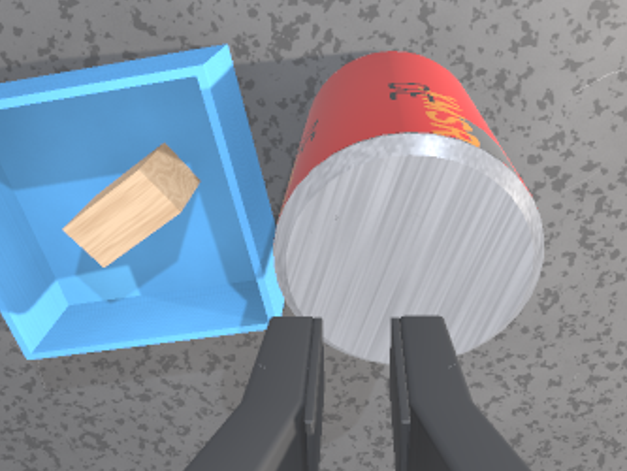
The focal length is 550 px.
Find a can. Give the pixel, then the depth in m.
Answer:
(403, 211), 0.139 m

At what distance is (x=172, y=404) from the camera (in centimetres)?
33.6

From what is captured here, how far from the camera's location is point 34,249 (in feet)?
0.92

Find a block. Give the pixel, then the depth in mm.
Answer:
[134,206], 232 mm

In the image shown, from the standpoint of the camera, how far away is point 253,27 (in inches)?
8.86

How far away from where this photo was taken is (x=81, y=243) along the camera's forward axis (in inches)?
9.59

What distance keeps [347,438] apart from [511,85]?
0.739 feet

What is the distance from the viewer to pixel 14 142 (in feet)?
0.84

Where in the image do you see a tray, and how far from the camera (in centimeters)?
(76, 157), 25.8 centimeters

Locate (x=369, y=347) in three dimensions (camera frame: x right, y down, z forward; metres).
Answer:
(0.017, 0.032, 0.162)

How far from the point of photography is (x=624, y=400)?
12.22 inches

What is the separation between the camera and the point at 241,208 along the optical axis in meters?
0.22

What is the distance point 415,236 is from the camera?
143 mm

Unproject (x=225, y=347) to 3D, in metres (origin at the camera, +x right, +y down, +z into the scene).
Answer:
(-0.048, 0.060, 0.312)
